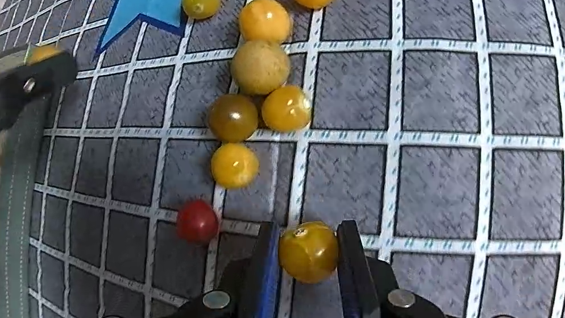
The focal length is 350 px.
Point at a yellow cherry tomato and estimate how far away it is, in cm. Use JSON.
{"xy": [308, 251], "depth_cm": 10.7}
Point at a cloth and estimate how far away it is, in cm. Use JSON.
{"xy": [348, 89], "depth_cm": 15.2}
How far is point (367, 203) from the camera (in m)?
0.139
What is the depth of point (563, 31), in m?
0.125
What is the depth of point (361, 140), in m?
0.145
